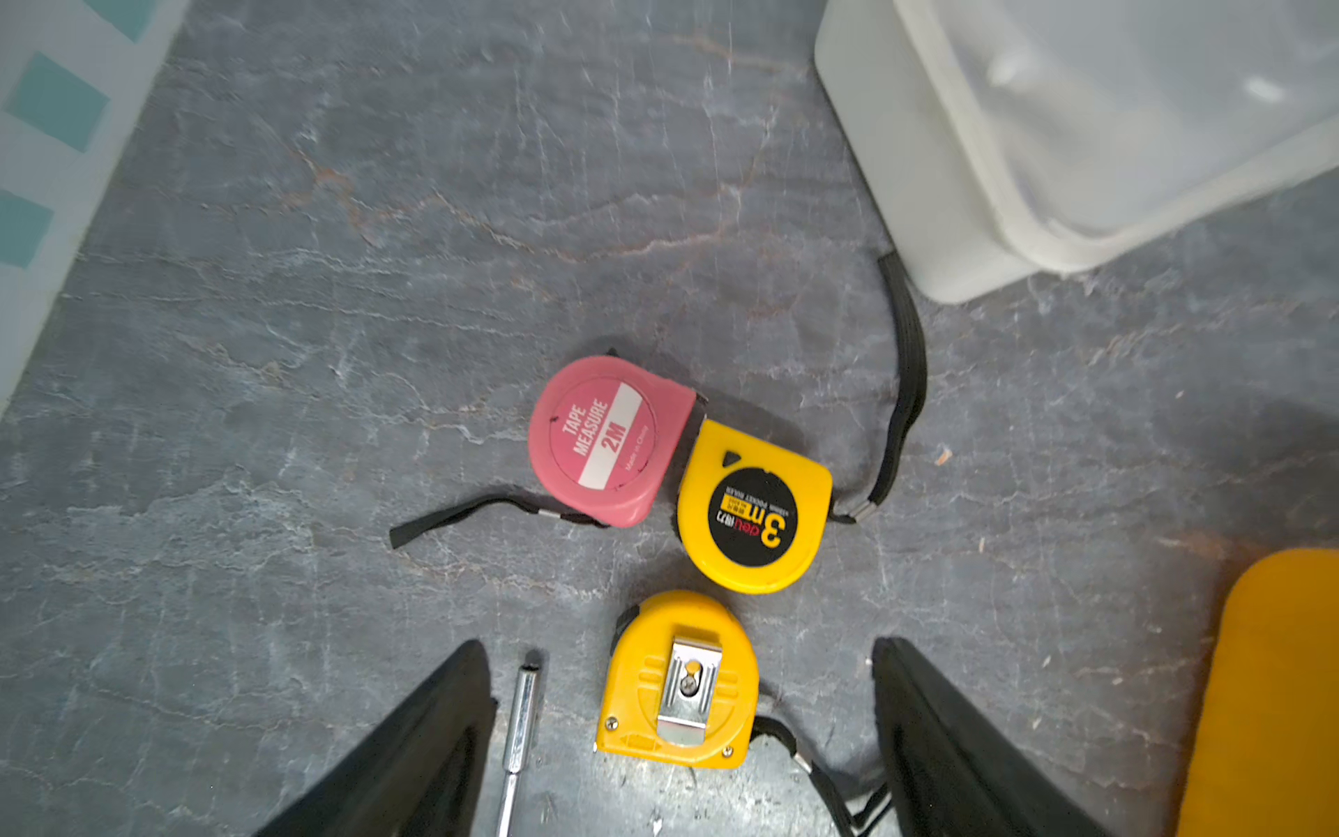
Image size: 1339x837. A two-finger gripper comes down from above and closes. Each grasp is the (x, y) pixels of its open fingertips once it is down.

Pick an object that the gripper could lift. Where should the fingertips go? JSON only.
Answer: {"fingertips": [[584, 646], [778, 680]]}

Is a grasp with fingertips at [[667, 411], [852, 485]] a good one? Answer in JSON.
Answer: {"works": false, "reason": "blocked"}

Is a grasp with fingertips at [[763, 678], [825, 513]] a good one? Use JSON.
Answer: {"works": false, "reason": "finger_hits_object"}

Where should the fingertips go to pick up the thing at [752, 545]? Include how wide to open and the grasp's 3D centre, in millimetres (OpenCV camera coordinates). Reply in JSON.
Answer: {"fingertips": [[652, 475], [830, 545]], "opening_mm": 80, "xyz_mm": [28, 41, 197]}

